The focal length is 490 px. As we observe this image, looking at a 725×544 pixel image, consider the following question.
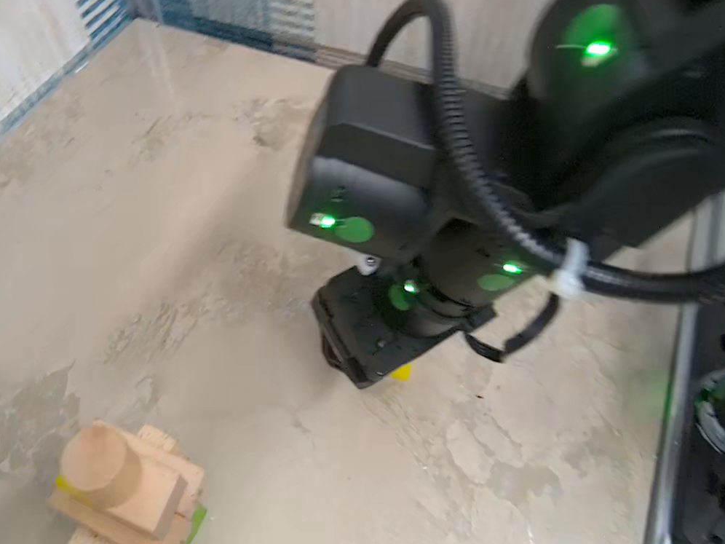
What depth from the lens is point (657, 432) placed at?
1.288ft

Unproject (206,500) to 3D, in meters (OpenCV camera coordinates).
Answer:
(-0.114, 0.156, 0.331)

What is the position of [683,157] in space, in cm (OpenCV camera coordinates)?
(9.1, -3.0, 16.6)

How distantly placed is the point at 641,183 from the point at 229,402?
30.5cm

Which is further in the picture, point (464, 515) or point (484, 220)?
point (464, 515)

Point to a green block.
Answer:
(196, 524)

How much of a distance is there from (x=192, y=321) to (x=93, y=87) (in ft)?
1.209

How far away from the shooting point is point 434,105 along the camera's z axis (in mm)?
204

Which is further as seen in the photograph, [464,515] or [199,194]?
[199,194]

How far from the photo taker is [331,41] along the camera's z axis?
0.668 m

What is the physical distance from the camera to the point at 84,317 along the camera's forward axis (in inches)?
16.01

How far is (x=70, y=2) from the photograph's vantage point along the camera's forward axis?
0.617 m

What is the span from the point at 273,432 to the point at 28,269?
29.1cm

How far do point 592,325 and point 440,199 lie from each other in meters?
0.285

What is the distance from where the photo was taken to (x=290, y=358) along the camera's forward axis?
401 mm

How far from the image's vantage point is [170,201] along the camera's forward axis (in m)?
0.490

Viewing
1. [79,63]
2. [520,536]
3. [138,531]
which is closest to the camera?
[138,531]

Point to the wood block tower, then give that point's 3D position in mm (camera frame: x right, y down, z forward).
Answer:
(129, 497), at (-114, 103, 217)

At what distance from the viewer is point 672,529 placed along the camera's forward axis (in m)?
0.354
